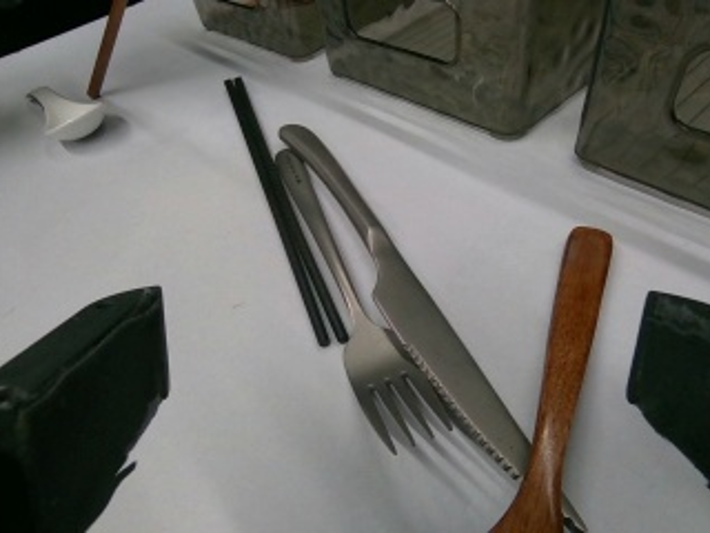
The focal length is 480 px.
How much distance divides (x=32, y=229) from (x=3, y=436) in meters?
0.26

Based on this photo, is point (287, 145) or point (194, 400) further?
point (287, 145)

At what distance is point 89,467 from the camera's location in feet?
0.21

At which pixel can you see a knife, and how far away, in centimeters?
(411, 305), 18.0 centimeters

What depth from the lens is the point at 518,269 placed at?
7.38 inches

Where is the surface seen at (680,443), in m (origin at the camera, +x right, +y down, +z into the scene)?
(0.054, 0.030, 0.081)

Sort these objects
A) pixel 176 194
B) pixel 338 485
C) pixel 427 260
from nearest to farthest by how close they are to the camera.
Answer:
1. pixel 338 485
2. pixel 427 260
3. pixel 176 194

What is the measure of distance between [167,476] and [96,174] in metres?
0.21

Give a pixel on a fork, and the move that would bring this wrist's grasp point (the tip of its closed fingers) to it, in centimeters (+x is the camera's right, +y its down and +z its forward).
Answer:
[356,323], offset (-0.7, 1.3, 7.0)

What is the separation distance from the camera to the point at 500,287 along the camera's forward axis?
18.3cm

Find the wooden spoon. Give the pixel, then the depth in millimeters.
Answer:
(564,367), 151 millimeters

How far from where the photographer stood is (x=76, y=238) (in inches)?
10.00

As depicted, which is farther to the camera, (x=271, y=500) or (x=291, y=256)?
(x=291, y=256)

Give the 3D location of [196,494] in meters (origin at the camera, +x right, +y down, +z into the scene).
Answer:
(-0.051, 0.073, 0.152)

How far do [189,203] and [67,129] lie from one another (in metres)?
0.13

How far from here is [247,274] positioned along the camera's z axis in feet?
0.70

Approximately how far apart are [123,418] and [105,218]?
0.22 metres

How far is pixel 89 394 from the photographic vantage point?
0.06 m

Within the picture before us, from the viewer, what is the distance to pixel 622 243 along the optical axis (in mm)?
187

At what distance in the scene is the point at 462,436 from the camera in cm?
14.9
